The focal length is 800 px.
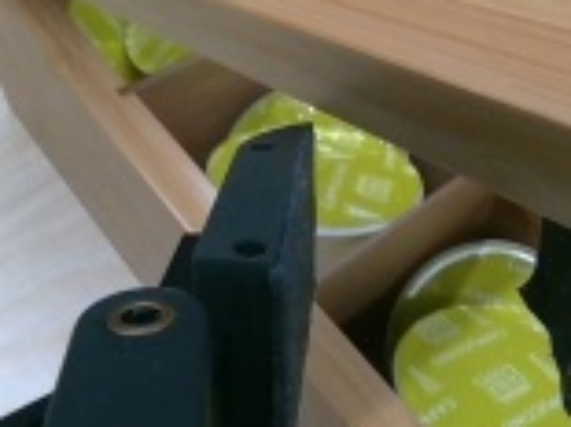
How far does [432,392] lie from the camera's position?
165 mm

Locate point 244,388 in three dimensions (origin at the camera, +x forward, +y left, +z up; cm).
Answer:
(7.9, 0.4, -1.7)

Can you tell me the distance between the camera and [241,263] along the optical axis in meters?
0.08

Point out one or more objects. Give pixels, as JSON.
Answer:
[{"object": "lid", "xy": [414, 23]}]

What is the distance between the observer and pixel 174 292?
0.08 metres

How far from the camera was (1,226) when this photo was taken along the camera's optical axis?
0.27m

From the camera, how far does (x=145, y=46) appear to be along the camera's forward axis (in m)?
0.23

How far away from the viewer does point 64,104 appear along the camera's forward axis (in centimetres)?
21.8

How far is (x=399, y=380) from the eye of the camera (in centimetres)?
16.8

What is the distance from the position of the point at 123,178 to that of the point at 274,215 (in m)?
0.13

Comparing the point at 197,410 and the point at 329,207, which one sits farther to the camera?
the point at 329,207

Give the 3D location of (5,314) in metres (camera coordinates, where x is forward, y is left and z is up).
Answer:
(0.248, 0.082, -0.029)

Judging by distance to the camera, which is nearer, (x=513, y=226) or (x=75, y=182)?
(x=513, y=226)

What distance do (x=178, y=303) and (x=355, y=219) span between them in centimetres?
11.1

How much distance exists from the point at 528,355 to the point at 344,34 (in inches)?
4.42

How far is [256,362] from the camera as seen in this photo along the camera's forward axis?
78 millimetres

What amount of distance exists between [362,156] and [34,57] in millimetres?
92

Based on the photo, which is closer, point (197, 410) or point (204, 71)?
point (197, 410)
